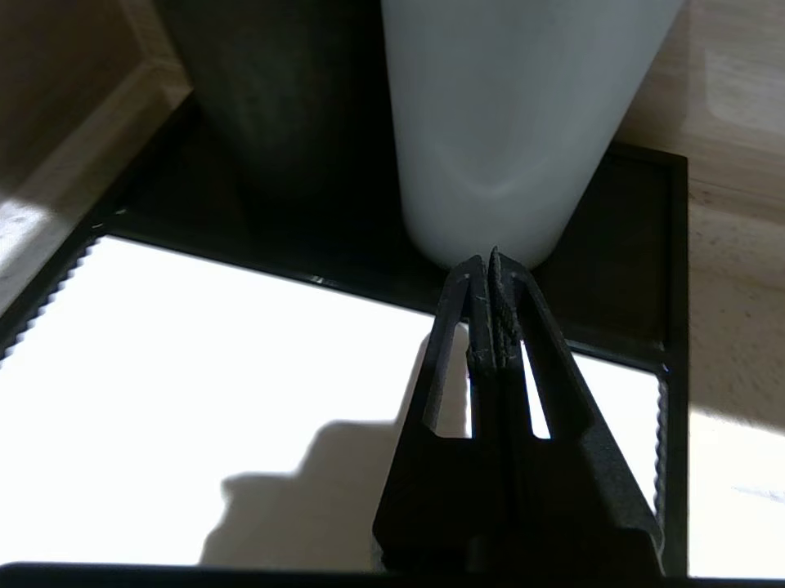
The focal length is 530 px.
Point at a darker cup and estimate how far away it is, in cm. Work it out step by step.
Pixel: (271, 98)
Edge pixels: (197, 100), (379, 100)
Size in the image = 379 - 197 = 182 px
Real size ~ 5.5 cm
Distance from the camera = focal length * real size / size in the image = 530 * 5.5 / 182 = 16.0 cm
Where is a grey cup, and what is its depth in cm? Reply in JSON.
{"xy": [491, 124], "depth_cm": 13.2}
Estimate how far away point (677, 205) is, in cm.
21.0
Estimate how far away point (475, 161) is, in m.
0.14
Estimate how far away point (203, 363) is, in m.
0.16
